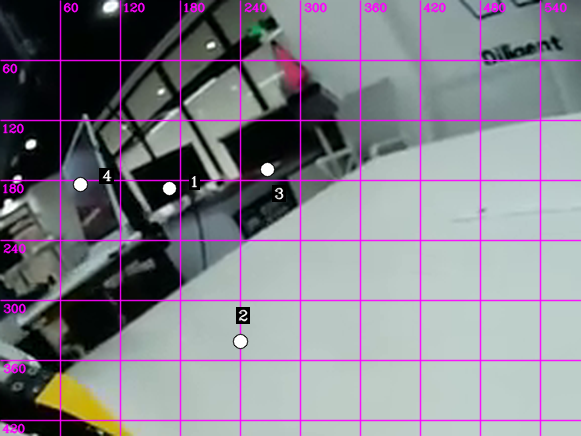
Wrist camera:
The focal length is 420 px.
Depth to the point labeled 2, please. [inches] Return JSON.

{"answer_in": 15.1}

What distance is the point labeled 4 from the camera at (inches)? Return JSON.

{"answer_in": 31.6}

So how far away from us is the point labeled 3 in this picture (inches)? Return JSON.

{"answer_in": 93.3}

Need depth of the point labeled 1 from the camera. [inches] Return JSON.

{"answer_in": 105.4}

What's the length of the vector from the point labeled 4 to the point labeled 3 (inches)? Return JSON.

{"answer_in": 63.3}

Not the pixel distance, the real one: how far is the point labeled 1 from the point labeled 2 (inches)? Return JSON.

{"answer_in": 95.6}

